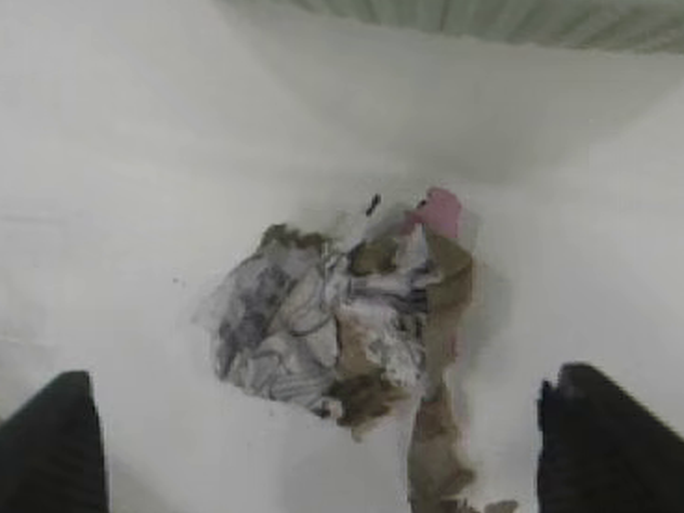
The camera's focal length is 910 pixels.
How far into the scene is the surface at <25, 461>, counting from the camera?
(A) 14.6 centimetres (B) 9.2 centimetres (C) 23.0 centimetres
(B)
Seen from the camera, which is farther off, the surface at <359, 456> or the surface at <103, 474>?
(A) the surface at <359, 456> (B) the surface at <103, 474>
(A)
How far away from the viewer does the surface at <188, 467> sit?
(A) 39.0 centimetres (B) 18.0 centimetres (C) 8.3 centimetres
(B)
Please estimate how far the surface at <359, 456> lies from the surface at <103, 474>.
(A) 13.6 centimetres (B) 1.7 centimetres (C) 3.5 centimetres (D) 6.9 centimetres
(D)
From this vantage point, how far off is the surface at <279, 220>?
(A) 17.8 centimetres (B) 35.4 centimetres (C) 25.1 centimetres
(A)
